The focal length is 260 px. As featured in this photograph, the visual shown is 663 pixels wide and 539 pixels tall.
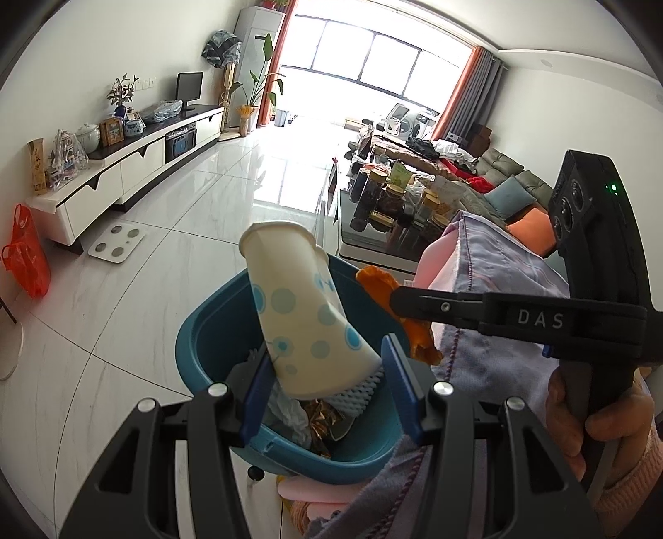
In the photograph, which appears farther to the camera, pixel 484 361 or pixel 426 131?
pixel 426 131

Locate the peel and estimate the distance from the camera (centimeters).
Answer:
(381, 286), 16.4 centimeters

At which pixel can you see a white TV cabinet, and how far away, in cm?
[124, 174], 102.4 cm

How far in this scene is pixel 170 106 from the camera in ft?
4.470

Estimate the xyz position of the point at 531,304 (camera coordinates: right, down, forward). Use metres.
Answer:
(0.077, 0.011, 0.077)

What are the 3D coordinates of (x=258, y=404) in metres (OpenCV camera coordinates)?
(-0.026, 0.045, 0.078)

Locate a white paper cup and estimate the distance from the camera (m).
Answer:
(298,307), 0.103 m

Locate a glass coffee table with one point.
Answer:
(373, 236)

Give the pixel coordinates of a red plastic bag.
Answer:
[25,253]

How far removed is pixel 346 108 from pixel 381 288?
15.673ft

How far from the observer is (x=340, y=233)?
837 mm

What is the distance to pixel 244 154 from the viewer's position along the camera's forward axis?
214.5 centimetres

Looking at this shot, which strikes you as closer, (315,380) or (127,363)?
(315,380)

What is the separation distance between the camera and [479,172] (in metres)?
2.323

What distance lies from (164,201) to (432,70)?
4.756 metres

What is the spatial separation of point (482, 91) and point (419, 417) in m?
4.086

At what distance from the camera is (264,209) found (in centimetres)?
155.5

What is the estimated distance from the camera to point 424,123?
11.820 ft

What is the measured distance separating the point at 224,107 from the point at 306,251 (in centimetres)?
297.4

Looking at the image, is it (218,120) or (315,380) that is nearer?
(315,380)

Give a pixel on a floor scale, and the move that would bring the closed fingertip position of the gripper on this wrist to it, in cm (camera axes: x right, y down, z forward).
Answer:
[117,245], offset (-111.3, -19.1, 82.7)

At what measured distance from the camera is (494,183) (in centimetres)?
207.0

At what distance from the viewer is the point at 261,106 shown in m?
2.737
